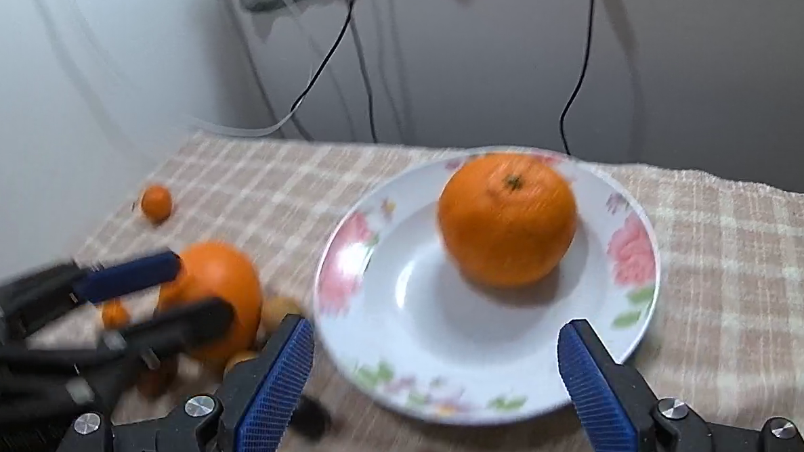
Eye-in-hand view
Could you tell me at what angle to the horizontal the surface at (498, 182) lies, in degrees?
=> 9
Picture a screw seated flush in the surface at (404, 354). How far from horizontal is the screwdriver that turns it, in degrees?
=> 52
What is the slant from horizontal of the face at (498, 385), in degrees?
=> 37
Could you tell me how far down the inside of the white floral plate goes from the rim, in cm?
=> 2.9
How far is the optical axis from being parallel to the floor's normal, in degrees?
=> 49
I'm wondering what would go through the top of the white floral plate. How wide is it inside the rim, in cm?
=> 16.6
